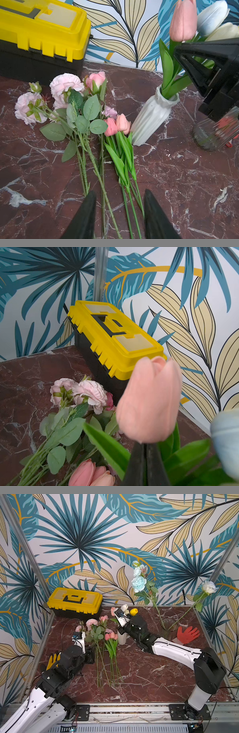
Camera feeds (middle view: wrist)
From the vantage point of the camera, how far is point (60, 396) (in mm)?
397

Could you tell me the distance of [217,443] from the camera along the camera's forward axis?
0.062 metres

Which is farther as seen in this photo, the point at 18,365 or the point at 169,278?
the point at 18,365

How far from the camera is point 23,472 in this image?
24.3 centimetres

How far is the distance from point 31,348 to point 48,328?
0.097m

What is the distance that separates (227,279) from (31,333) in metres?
0.651

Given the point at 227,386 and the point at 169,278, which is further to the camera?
the point at 169,278

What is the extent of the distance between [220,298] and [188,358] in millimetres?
180

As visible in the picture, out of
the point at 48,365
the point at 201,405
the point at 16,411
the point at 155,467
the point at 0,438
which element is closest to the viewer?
the point at 155,467

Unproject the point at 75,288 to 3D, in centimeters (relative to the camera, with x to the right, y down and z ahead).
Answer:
(-16.5, -28.8, 57.0)

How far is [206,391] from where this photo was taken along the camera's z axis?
404 millimetres

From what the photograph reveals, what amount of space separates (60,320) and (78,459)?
0.495 metres

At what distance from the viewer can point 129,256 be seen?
0.469 m

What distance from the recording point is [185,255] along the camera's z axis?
1.124ft

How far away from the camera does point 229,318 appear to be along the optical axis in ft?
1.006

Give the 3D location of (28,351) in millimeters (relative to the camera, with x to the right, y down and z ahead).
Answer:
(-340, -56, 595)

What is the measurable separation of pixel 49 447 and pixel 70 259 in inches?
21.14

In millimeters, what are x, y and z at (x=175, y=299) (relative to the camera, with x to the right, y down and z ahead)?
(174, -195, 397)

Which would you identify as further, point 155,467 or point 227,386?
point 227,386

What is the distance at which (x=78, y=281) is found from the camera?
22.08 inches

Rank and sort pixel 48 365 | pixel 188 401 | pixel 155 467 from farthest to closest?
pixel 48 365 → pixel 188 401 → pixel 155 467

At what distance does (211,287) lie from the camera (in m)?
0.317

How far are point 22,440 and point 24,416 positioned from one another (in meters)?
0.055
